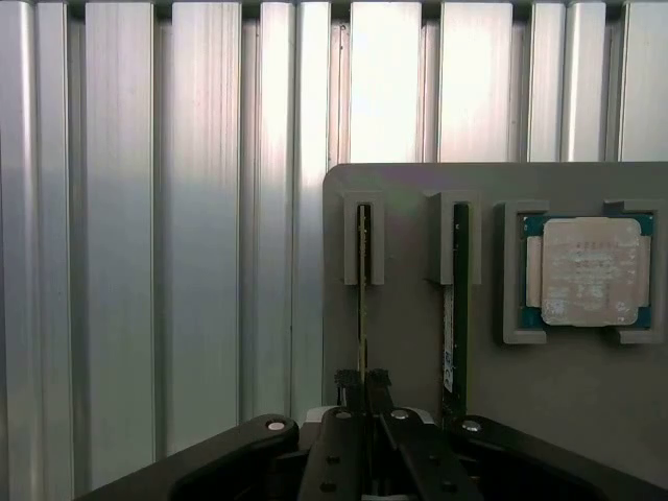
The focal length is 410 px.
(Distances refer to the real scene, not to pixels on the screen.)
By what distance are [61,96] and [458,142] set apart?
18.3cm

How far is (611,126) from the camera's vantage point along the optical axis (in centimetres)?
18.0

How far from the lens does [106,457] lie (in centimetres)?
19.3

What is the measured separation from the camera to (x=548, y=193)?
6.83 inches

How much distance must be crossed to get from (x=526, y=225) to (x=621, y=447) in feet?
0.354

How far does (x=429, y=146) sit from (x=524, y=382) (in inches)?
4.38

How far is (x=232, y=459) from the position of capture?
8.7cm

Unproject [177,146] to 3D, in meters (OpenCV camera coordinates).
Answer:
(-0.071, -0.050, 0.187)

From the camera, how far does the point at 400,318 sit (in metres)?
0.178

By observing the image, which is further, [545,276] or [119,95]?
[119,95]

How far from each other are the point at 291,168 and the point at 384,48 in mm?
67

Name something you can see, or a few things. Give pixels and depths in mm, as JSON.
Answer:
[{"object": "processor chip", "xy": [590, 271], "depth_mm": 162}, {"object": "grey holder", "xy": [418, 183], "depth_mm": 176}, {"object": "ram", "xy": [362, 282], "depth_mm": 156}]

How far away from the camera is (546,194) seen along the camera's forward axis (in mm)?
174

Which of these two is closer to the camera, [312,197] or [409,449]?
[409,449]

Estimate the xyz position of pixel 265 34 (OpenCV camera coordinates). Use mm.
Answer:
(-30, -99, 184)

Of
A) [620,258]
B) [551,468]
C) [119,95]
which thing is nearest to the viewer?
[551,468]

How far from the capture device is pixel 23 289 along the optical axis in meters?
0.191

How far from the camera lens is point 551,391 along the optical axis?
177 mm
